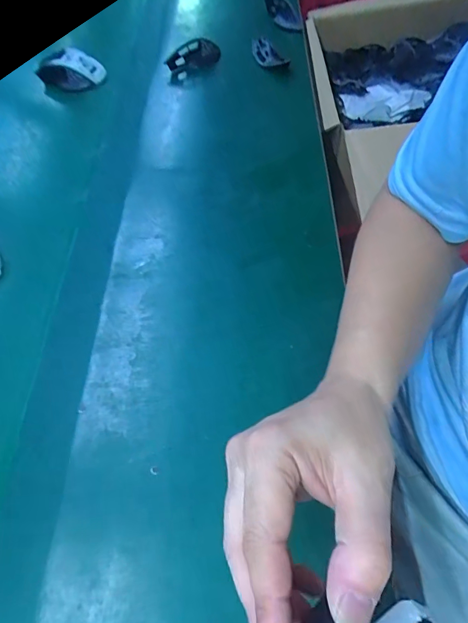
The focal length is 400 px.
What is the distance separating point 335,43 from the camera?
79.3 cm

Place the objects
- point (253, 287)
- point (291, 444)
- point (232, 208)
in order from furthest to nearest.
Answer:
point (232, 208) > point (253, 287) > point (291, 444)

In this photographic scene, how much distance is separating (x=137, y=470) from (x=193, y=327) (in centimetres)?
13.9

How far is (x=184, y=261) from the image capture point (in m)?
0.43

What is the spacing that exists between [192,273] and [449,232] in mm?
243

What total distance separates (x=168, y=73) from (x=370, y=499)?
698mm

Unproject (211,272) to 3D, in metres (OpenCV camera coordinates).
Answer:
(-0.024, -0.042, 0.429)

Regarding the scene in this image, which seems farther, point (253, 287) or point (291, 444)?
point (253, 287)

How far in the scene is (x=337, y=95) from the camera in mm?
726

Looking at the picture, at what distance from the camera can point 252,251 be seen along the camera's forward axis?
438 mm

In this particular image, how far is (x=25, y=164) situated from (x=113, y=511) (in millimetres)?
505

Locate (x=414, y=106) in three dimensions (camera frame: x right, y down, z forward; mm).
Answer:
(323, -367, 711)

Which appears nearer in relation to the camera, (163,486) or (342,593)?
(342,593)

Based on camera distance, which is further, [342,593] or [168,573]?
[168,573]

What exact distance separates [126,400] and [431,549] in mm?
317

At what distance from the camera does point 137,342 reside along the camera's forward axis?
0.39m

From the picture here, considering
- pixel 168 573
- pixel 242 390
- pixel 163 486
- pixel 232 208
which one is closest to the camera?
pixel 168 573

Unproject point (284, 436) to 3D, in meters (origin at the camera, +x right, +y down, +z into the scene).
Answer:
(0.025, 0.063, 0.201)

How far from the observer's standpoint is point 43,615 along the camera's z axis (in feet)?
0.92

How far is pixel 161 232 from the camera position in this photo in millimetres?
461

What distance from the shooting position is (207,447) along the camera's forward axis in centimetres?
33.3

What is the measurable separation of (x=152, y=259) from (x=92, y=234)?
10.7cm

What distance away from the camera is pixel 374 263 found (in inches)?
13.14
